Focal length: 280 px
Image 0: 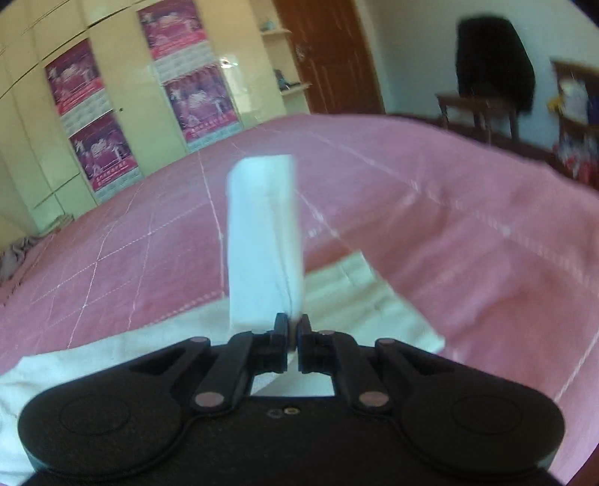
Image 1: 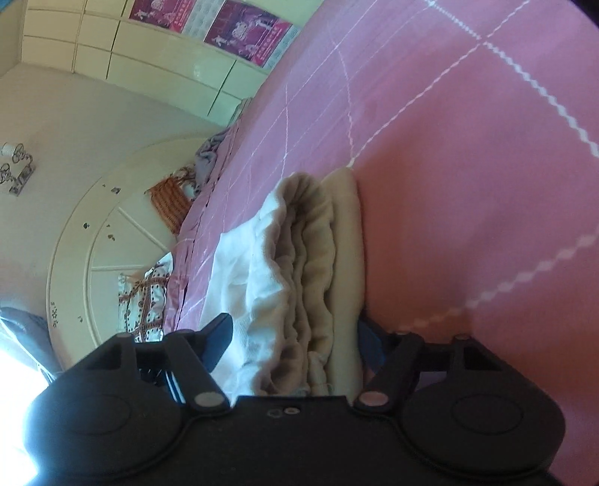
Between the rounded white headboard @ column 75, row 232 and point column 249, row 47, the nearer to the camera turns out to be the rounded white headboard @ column 75, row 232.
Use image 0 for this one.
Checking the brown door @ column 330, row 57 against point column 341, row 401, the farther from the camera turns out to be the brown door @ column 330, row 57.
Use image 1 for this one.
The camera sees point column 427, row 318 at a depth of 0.117 m.
